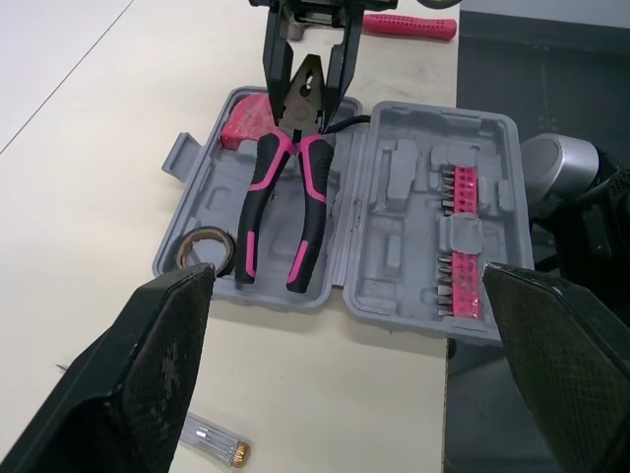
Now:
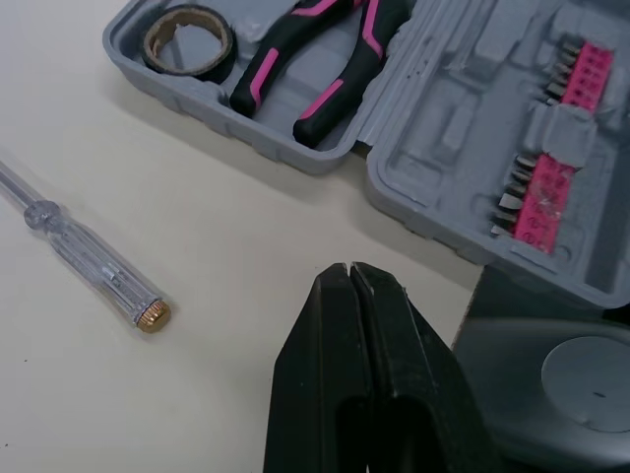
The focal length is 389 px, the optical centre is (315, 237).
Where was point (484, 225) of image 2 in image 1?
[434, 310]
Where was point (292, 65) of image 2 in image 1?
[274, 244]
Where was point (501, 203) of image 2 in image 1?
[438, 292]
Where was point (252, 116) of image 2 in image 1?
[259, 288]
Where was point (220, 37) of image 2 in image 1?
[222, 242]
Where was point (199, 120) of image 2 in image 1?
[225, 301]
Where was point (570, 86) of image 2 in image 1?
[455, 199]
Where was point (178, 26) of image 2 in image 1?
[194, 243]
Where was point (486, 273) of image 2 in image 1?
[446, 343]
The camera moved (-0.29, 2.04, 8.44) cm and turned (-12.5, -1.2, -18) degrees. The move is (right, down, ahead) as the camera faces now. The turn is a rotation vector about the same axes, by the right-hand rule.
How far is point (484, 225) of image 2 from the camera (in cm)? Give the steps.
Match in image 1: (434, 310)
Lens distortion: small
Without the rotation = (434, 310) rotated by (12.5, 1.2, 18) degrees = (425, 259)
Disparity in x = 425 - 484 = -59 px
Pixels from centre = 425 - 315 = 110 px
Depth = (focal length · move right - pixels from centre · move ahead) / disparity = (389 · (-0.29) - 110 · 8.44) / (-59) = (-112.81 - 928.4) / (-59) = -1041.21 / (-59) = 17.6 cm
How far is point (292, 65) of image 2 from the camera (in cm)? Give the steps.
Match in image 1: (274, 244)
Lens distortion: small
Without the rotation = (274, 244) rotated by (12.5, 1.2, 18) degrees = (295, 147)
Disparity in y = 147 - 65 = 82 px
Pixels from centre = 147 - 237 = -90 px
Depth = (focal length · move down - pixels from centre · move ahead) / disparity = (389 · 2.04 - (-90) · 8.44) / 82 = (793.56 - (-759.6)) / 82 = 1553.16 / 82 = 18.9 cm
